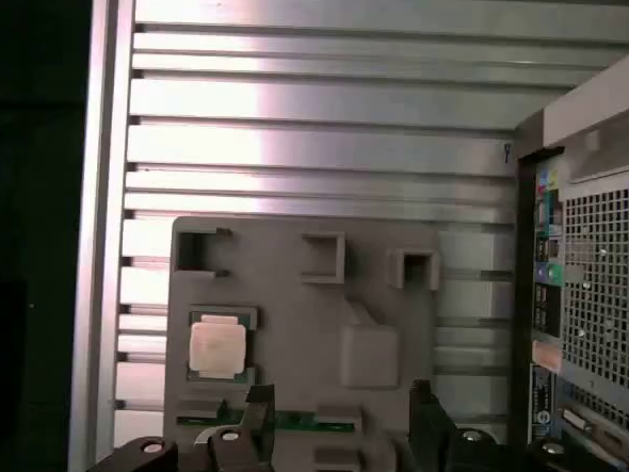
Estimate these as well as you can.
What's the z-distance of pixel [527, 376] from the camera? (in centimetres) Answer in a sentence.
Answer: Pixel [527, 376] sits about 32.3 centimeters away.
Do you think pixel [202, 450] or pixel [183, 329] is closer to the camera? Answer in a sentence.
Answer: That's pixel [202, 450].
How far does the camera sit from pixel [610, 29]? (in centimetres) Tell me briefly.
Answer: Close to 35.3 centimeters.
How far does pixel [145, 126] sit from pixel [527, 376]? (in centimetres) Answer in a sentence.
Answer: My estimate is 36.7 centimeters.
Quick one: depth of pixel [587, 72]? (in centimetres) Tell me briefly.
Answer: 35.3 centimeters, roughly.
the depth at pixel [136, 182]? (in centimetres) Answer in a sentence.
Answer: I'd say 35.3 centimeters.
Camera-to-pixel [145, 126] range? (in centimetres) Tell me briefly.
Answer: Roughly 35.5 centimeters from the viewpoint.
